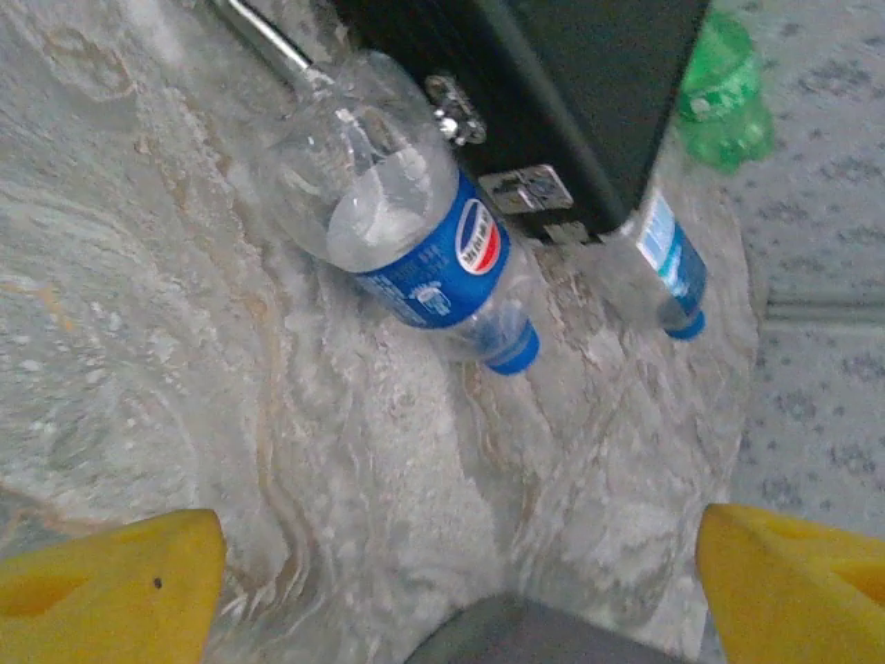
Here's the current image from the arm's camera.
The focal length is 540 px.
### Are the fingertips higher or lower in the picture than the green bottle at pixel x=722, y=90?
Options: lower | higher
lower

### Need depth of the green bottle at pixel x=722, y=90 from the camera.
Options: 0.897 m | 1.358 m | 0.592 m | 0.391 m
0.391 m

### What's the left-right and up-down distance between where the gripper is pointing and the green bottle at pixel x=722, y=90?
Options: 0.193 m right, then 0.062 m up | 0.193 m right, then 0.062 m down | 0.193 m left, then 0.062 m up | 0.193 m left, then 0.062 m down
0.193 m right, then 0.062 m up

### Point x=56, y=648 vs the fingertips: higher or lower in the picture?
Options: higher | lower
lower

